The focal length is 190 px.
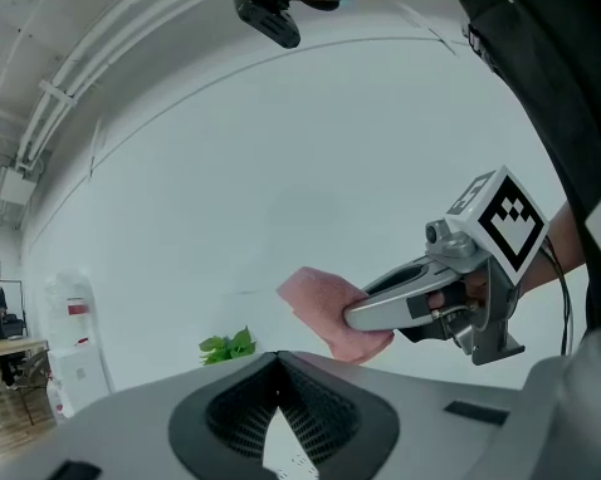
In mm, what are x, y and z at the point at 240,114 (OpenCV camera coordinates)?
(-247, -565, 751)

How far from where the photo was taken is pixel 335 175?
2.103ft

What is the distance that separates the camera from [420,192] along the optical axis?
593 millimetres

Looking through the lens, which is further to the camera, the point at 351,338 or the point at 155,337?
the point at 155,337

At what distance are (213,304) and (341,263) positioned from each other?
0.47 m

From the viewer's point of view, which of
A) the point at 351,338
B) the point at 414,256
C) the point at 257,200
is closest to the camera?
the point at 351,338

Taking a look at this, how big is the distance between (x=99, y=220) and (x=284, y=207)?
120.1 cm

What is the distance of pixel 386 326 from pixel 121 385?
1382 millimetres

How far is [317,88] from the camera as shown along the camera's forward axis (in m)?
0.72

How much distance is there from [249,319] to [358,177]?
60.4 centimetres

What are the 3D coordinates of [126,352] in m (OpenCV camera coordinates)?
(-0.893, 0.574, 0.633)

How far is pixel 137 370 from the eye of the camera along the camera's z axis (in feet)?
2.00

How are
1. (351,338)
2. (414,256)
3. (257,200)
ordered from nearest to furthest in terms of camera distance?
(351,338), (414,256), (257,200)

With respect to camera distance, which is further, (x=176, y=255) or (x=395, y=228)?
(x=176, y=255)

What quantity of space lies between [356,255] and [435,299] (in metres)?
0.44

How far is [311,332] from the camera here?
557mm

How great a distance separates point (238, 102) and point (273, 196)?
544 mm

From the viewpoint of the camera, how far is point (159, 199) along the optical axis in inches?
29.23

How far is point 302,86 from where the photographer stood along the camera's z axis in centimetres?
73.5

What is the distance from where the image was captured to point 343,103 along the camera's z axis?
69.0 centimetres

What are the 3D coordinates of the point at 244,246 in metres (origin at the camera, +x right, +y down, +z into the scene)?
(-0.193, 0.022, 0.638)

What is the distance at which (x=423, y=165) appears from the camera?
0.61 metres

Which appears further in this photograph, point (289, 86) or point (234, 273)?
point (289, 86)
